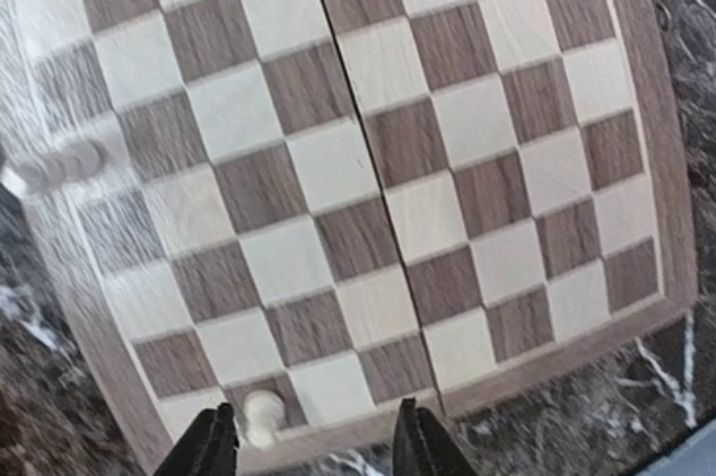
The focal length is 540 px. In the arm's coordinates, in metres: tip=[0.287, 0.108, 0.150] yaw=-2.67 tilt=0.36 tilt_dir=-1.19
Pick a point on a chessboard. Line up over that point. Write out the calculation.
Chessboard: at (343, 29)
Spot straight below the gripper: (305, 267)
Offset right in the image: about 0.014 m
Offset up in the image: about 0.092 m
Image right, in the arm's axes = (cos(yaw), sin(yaw)) = (cos(-2.67), sin(-2.67)) = (-0.891, -0.454)
Image up, in the arm's axes = (-sin(yaw), cos(yaw)) = (0.454, -0.891)
Move = offset right * image right + offset up * image up = 0.014 * (-0.891, -0.454) + 0.092 * (0.454, -0.891) = (0.029, -0.088) m
Goal = tip + move = (0.287, 0.108) + (0.029, -0.088) = (0.316, 0.020) m
Distance to move = sqrt(0.029^2 + (-0.088)^2) = 0.093 m
Already lined up (within 0.02 m)? 0.093 >= 0.02, so no
